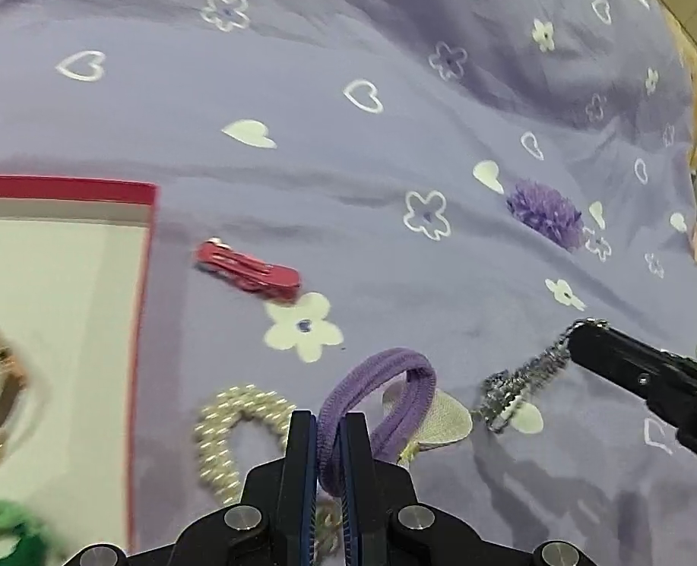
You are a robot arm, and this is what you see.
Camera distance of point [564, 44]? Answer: I'd say 49.5 cm.
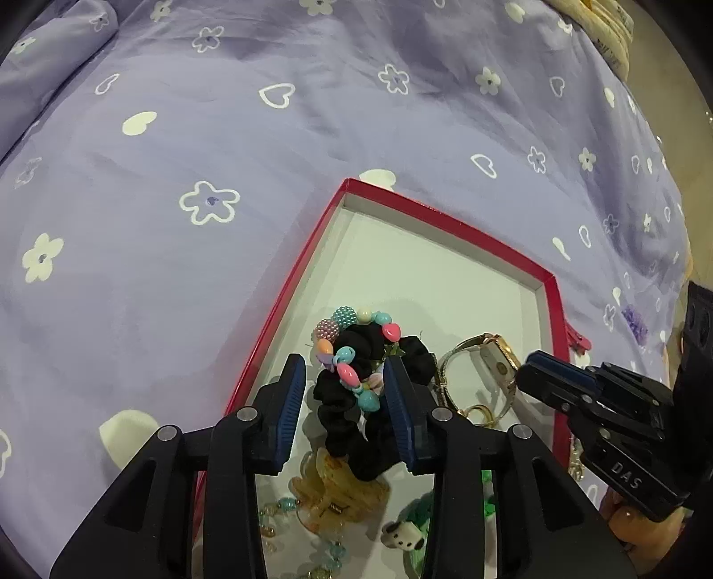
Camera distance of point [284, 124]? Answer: I'd say 21.2 cm.
